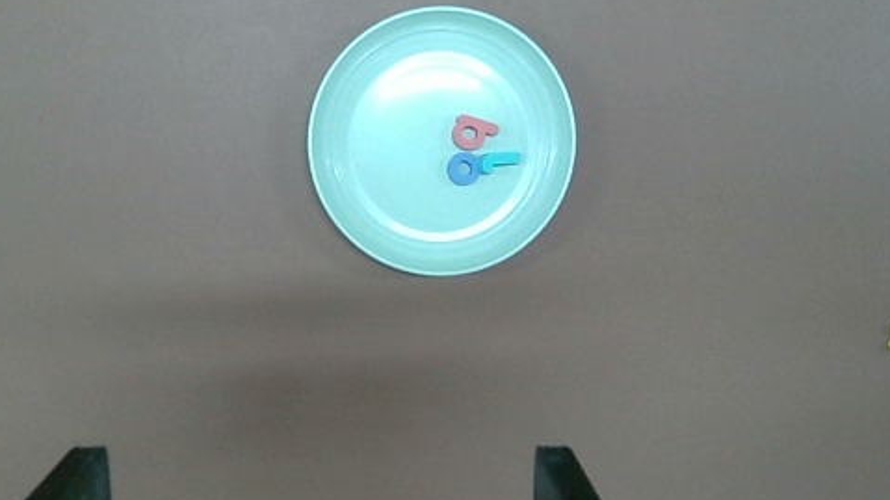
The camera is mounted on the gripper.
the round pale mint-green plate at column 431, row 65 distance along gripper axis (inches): 15.5
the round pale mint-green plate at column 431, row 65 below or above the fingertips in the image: above
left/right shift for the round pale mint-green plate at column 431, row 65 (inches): 2.2 to the right
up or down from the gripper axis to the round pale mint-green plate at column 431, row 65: up
